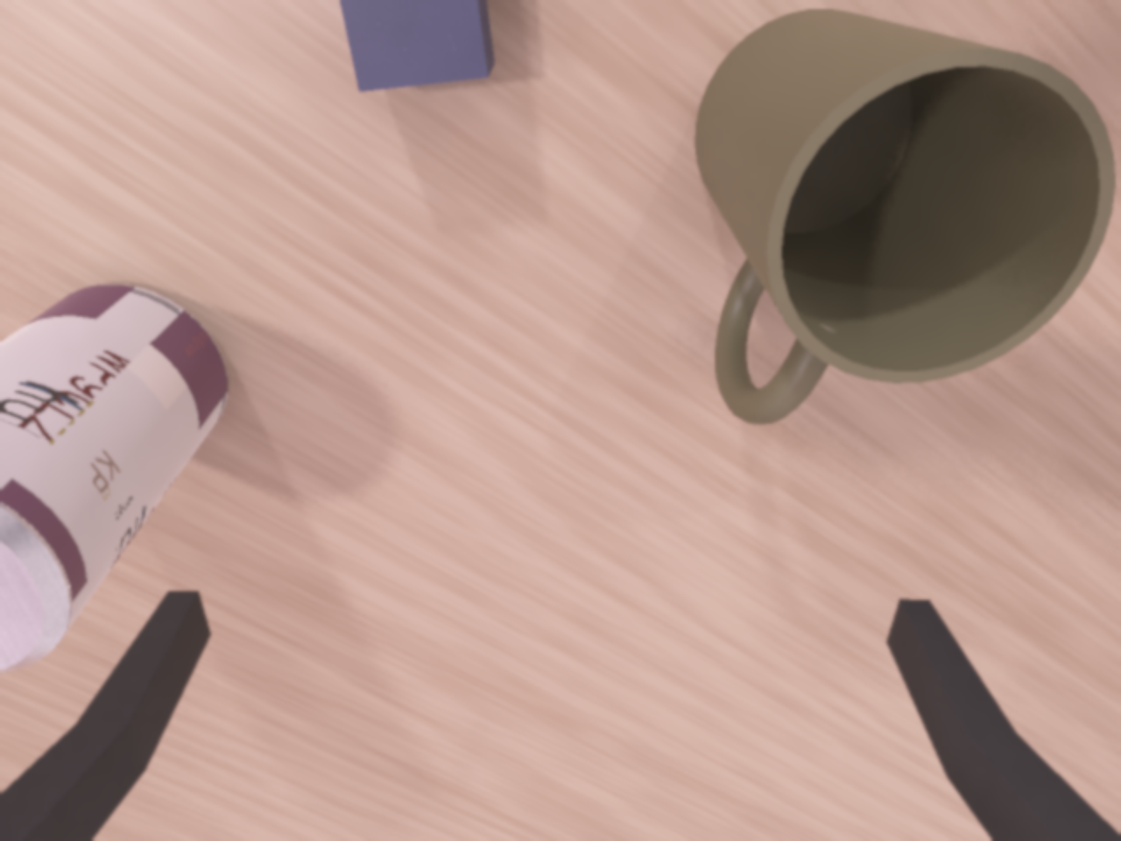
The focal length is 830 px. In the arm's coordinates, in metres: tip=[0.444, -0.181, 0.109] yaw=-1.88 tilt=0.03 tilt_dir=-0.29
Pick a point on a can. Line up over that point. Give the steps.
Can: at (91, 445)
Spot straight below the gripper: (555, 242)
Offset right in the picture: about -0.123 m
Offset up in the picture: about -0.031 m
Picture right, in the arm's axes = (cos(yaw), sin(yaw)) = (cos(-1.88), sin(-1.88)) = (-0.304, -0.953)
Picture up, in the arm's axes = (-sin(yaw), cos(yaw)) = (0.953, -0.304)
Move = offset right * picture right + offset up * picture up = -0.123 * (-0.304, -0.953) + (-0.031) * (0.953, -0.304) = (0.008, 0.127) m
Goal = tip + move = (0.444, -0.181) + (0.008, 0.127) = (0.452, -0.054) m
Length of the move = sqrt(0.008^2 + 0.127^2) = 0.127 m
Lined up to begin with (within 0.02 m)? 0.127 >= 0.02, so no
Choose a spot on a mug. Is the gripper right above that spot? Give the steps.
Mug: at (895, 200)
Spot straight below the gripper: (555, 242)
Offset right in the picture: about 0.106 m
Offset up in the picture: about 0.021 m
Picture right, in the arm's axes = (cos(yaw), sin(yaw)) = (cos(-1.88), sin(-1.88)) = (-0.304, -0.953)
Picture up, in the arm's axes = (-sin(yaw), cos(yaw)) = (0.953, -0.304)
Move = offset right * picture right + offset up * picture up = 0.106 * (-0.304, -0.953) + 0.021 * (0.953, -0.304) = (-0.012, -0.107) m
Goal = tip + move = (0.444, -0.181) + (-0.012, -0.107) = (0.432, -0.288) m
Length of the move = sqrt((-0.012)^2 + (-0.107)^2) = 0.108 m
Lined up (within 0.02 m)? 0.108 >= 0.02, so no
